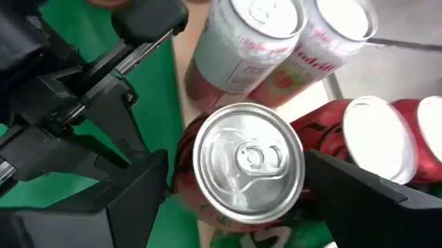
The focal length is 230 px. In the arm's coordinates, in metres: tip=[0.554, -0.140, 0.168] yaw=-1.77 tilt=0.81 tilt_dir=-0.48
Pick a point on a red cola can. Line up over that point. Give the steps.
Red cola can: pixel (241, 171)
Spot straight below the gripper: (240, 159)
Error right in the picture: about -0.007 m
Error up in the picture: about -0.009 m
Picture right, in the arm's axes = (cos(yaw), sin(yaw)) = (cos(-1.77), sin(-1.77)) = (-0.198, -0.980)
Picture up, in the arm's axes = (-sin(yaw), cos(yaw)) = (0.980, -0.198)
Move = error right * picture right + error up * picture up = -0.007 * (-0.198, -0.980) + (-0.009) * (0.980, -0.198) = (-0.007, 0.009) m
Goal = tip + move = (0.554, -0.140) + (-0.007, 0.009) = (0.547, -0.131) m
Distance to move = sqrt((-0.007)^2 + 0.009^2) = 0.011 m
Lined up before moving (within 0.02 m)? 0.011 < 0.02, so yes
